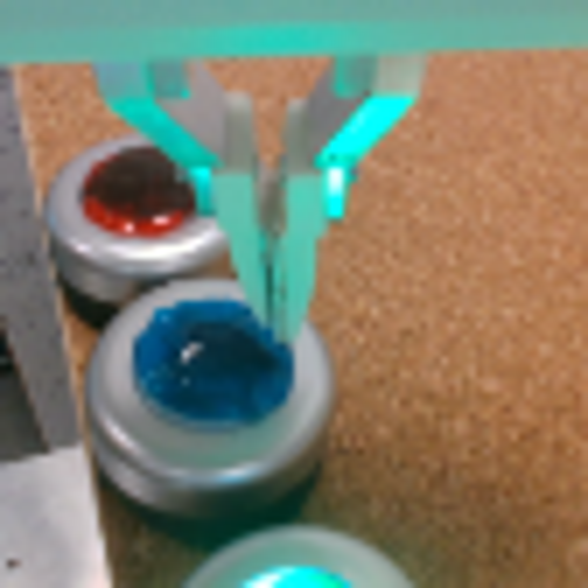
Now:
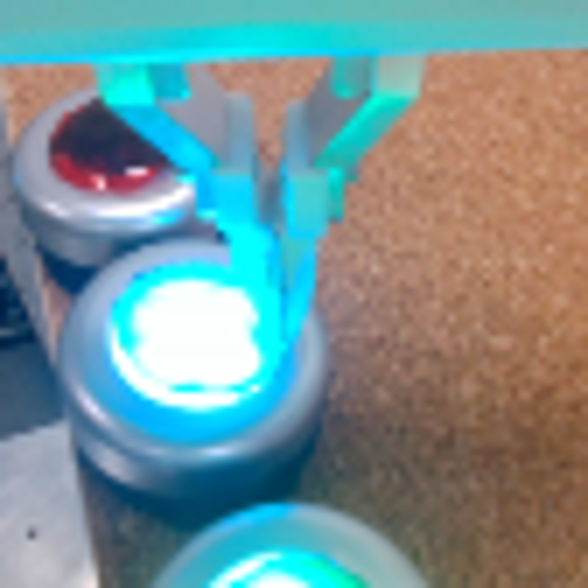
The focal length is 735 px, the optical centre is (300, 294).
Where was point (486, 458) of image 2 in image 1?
[477, 492]
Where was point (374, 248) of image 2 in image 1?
[374, 294]
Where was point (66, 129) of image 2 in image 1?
[99, 177]
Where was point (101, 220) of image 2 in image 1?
[127, 260]
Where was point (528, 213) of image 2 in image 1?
[515, 268]
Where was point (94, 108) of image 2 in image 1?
[126, 157]
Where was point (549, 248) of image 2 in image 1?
[535, 300]
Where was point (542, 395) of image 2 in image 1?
[529, 436]
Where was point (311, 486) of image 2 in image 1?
[315, 513]
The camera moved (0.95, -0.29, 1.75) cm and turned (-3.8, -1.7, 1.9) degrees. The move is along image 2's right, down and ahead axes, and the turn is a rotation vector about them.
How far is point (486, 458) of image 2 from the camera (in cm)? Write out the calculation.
Same point in image 1: (477, 492)
Lens distortion: small
Corrected for the turn = (477, 492) rotated by (3.8, 1.7, -1.9) degrees = (503, 436)
Parallax in y = 436 - 458 = -22 px
Pixels from centre = 436 - 294 = 142 px
Depth = (focal length * move down - pixels from centre * move ahead) / parallax = (735 * (-0.29) - 142 * 1.75) / (-22) = (-213.15 - 248.5) / (-22) = -461.65 / (-22) = 21.0 cm
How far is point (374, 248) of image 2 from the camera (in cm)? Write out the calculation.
Same point in image 1: (374, 294)
Lens distortion: small
Corrected for the turn = (374, 294) rotated by (3.8, 1.7, -1.9) degrees = (395, 242)
Parallax in x = 395 - 374 = 21 px
Pixels from centre = 395 - 300 = 95 px
Depth = (focal length * move right - pixels from centre * move ahead) / parallax = (735 * 0.95 - 95 * 1.75) / 21 = (698.25 - 166.25) / 21 = 532 / 21 = 25.3 cm
